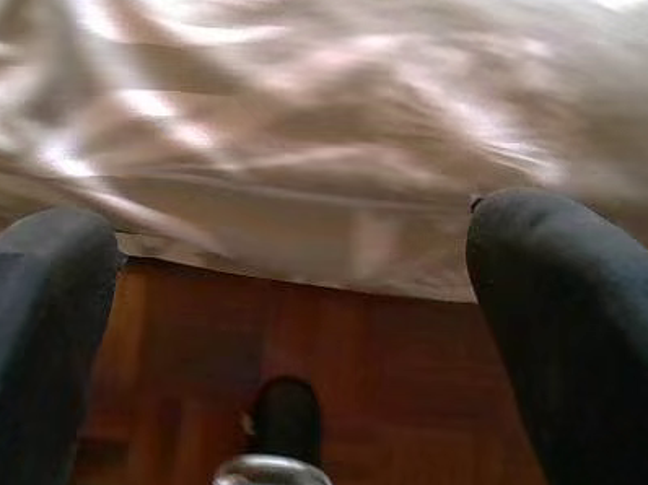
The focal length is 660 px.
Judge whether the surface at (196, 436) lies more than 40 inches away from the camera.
nope
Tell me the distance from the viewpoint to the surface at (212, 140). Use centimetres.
approximately 29.4 centimetres
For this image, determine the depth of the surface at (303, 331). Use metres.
approximately 0.697 metres
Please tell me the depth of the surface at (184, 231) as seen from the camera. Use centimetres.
approximately 33.8 centimetres
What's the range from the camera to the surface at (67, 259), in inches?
approximately 3.0 inches
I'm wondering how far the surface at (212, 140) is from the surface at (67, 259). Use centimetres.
approximately 22.5 centimetres
